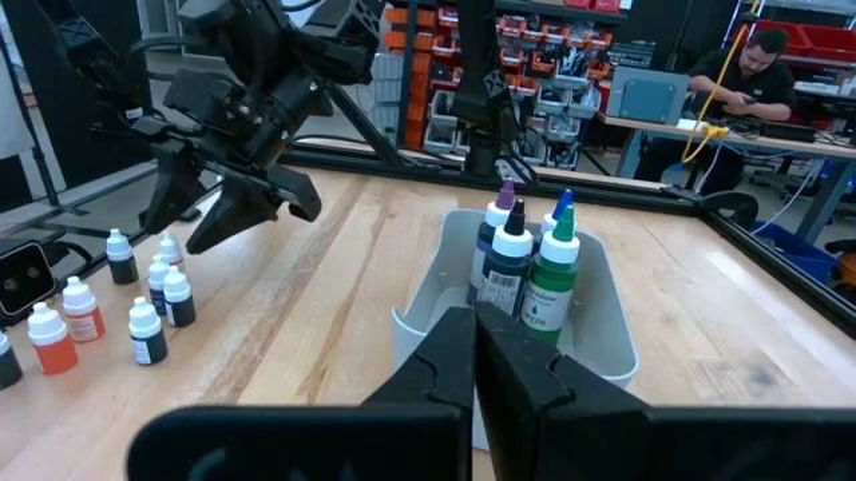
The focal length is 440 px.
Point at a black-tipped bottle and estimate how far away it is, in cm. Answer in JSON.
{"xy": [506, 267], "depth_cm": 32.2}
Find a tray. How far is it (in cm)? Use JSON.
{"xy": [595, 341], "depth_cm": 32.6}
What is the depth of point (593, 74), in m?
2.119
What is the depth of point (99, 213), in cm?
222.5
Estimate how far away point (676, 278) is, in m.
0.501
